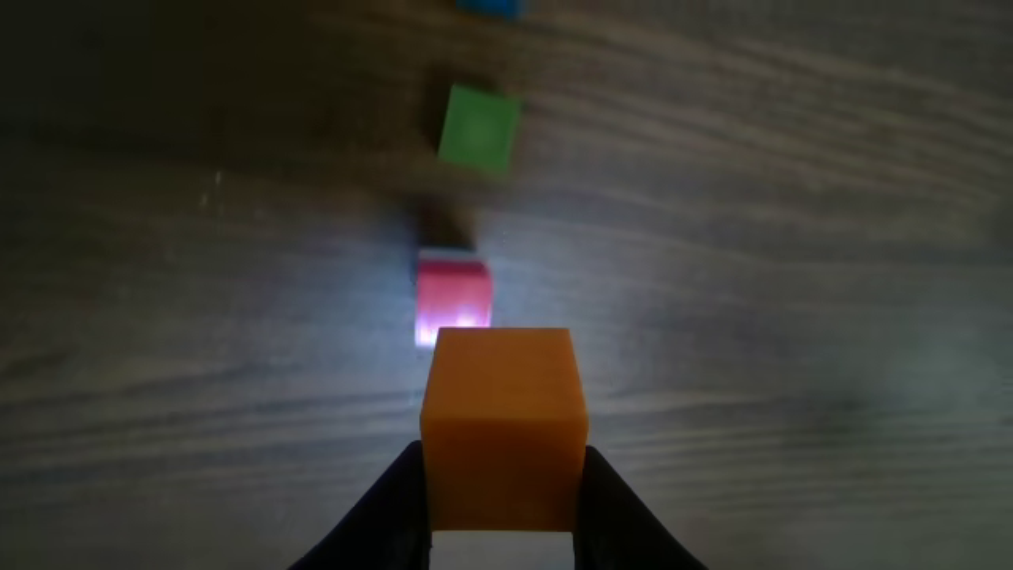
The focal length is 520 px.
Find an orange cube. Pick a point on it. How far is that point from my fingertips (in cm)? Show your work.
Where the fingertips would meet: pixel (496, 476), depth: about 9.6 cm
Orange cube: pixel (504, 412), depth: about 7.9 cm
Forward = object depth - fingertip depth = 7.9 - 9.6 = -1.7 cm
Right of the fingertips: about 0.1 cm
Down from the fingertips: about -1.6 cm
Straight-line distance = sqrt(forward^2 + right^2 + down^2) = sqrt((-1.7)^2 + 0.1^2 + (-1.6)^2) = 2.3 cm
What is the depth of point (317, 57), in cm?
19.4
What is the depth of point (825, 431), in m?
0.279
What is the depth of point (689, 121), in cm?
22.1
